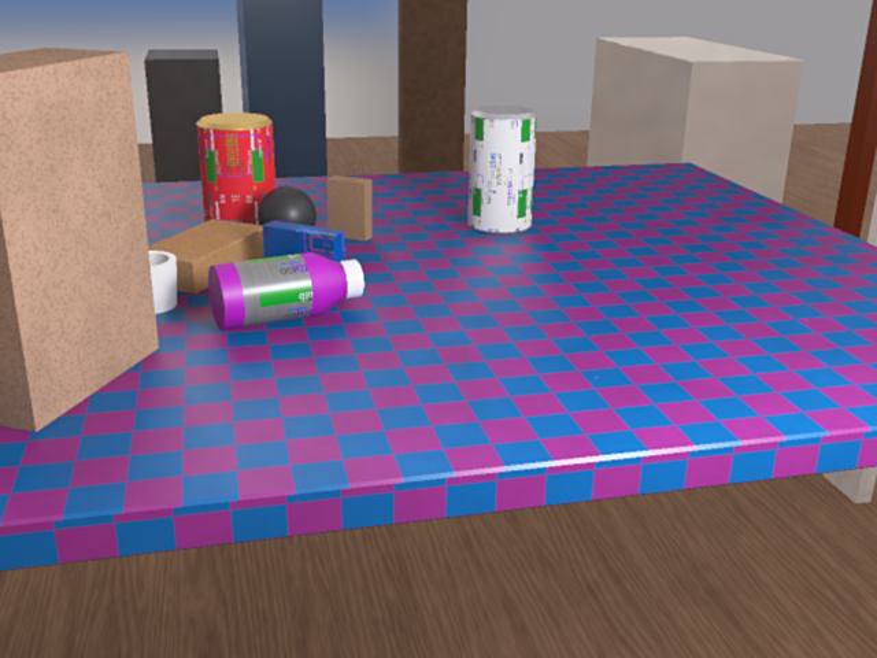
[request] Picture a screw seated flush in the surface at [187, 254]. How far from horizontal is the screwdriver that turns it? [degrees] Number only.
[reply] 89
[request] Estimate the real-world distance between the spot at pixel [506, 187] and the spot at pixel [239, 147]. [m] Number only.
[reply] 0.27
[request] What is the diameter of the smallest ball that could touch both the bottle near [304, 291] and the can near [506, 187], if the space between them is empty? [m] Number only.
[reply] 0.23
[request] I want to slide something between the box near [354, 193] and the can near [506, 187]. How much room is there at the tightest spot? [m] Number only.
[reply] 0.10
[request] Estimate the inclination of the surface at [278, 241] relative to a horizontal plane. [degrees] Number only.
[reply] 90
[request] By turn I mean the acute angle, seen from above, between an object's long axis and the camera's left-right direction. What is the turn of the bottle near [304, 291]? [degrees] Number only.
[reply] 26
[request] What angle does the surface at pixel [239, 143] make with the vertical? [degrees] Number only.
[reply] 0
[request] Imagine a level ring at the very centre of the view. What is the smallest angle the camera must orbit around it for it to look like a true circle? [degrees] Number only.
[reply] 68
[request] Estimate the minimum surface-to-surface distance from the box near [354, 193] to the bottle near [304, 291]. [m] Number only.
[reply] 0.17
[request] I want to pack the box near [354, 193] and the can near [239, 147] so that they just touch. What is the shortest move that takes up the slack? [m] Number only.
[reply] 0.07
